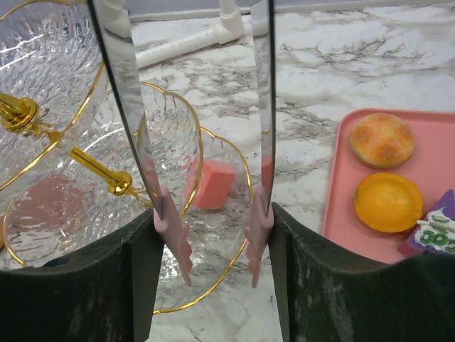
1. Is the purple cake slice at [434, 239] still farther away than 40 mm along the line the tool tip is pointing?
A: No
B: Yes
A
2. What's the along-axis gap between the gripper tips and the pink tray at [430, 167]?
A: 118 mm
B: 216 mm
A
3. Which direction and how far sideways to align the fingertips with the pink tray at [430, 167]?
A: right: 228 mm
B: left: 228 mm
A
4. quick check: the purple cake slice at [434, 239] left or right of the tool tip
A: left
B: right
B
